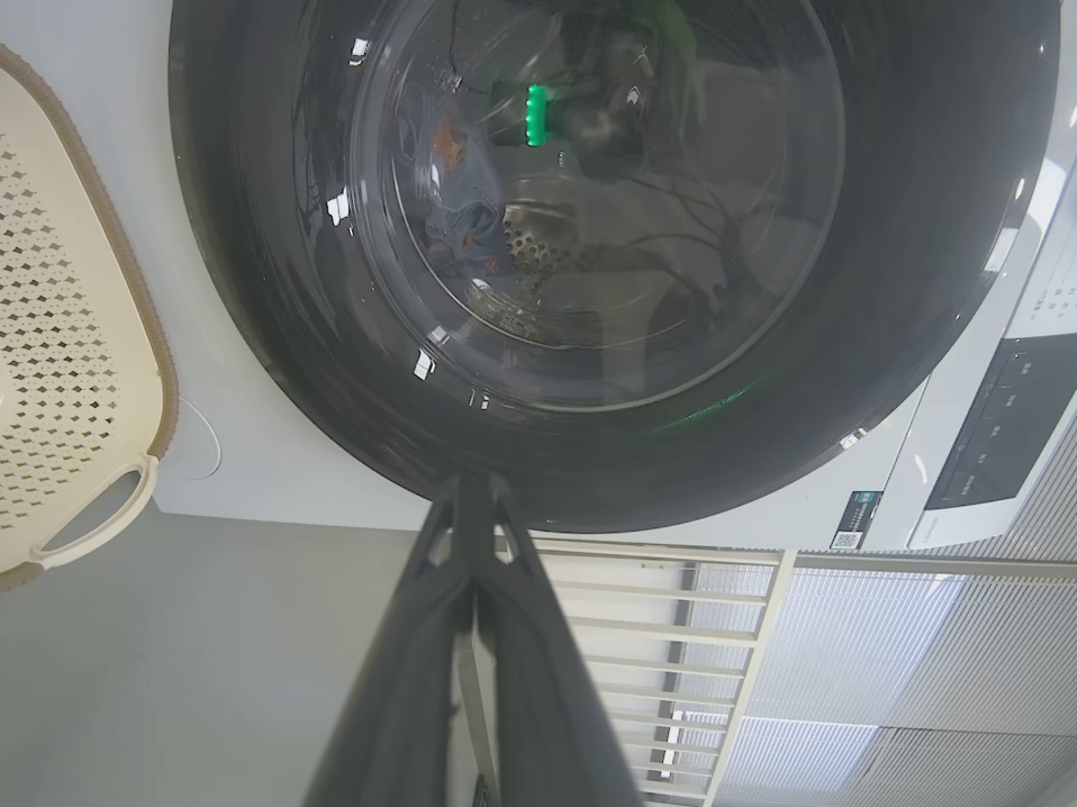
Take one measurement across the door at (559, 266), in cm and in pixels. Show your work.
True size ≈ 43.5 cm
Edges: (207, 266), (984, 266)
Size in pixels = 984 - 207 = 777 px
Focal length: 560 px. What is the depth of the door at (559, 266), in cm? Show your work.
Depth = focal length × true size / size in pixels = 560 × 43.5 / 777 = 31.4 cm
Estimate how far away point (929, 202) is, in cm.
27.1
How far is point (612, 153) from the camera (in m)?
0.34
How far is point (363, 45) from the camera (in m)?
0.31
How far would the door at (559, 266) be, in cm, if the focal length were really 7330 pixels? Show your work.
Depth = focal length × true size / size in pixels = 7330 × 43.5 / 777 = 410.4 cm
